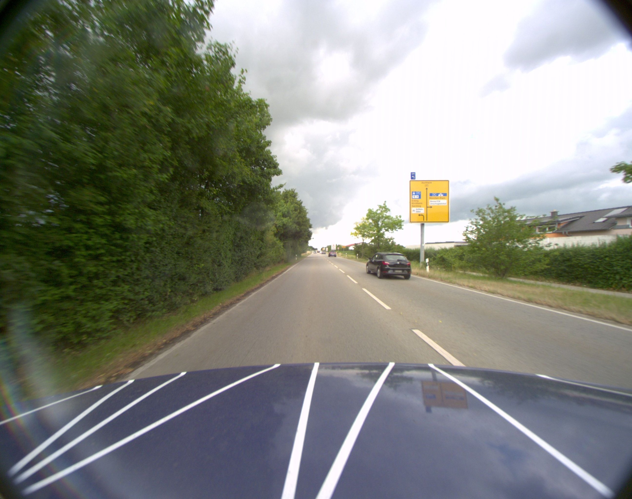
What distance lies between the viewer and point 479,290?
8629 mm

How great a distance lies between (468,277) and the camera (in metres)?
12.7

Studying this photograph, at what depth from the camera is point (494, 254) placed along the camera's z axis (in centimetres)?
1064

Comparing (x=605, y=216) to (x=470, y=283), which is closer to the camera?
(x=470, y=283)

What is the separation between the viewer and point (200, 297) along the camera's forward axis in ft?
23.2

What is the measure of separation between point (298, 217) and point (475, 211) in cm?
1887

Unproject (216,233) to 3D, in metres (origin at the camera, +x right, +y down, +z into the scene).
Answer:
(-3.61, -0.68, 7.97)

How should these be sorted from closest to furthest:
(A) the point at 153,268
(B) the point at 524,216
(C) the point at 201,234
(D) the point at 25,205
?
(D) the point at 25,205 → (A) the point at 153,268 → (C) the point at 201,234 → (B) the point at 524,216

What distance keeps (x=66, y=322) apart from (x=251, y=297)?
506 cm

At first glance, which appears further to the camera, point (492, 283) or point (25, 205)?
point (492, 283)

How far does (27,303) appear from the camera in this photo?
8.62 ft

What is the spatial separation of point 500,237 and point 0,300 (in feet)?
47.6

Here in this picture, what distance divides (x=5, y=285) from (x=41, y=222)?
0.82m

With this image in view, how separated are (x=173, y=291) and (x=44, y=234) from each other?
12.0ft

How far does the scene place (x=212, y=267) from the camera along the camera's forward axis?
8065mm

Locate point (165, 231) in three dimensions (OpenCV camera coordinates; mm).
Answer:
(-3119, -429, 4563)

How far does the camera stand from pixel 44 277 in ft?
9.32

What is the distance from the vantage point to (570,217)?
26.6 m

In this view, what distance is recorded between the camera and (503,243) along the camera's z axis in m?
9.79

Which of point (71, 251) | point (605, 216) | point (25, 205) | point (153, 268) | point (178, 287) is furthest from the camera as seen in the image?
point (605, 216)

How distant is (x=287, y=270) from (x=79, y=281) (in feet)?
51.8

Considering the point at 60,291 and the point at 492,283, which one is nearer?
the point at 60,291

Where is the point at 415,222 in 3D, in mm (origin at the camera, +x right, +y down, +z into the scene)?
(8115, -2452, 18346)
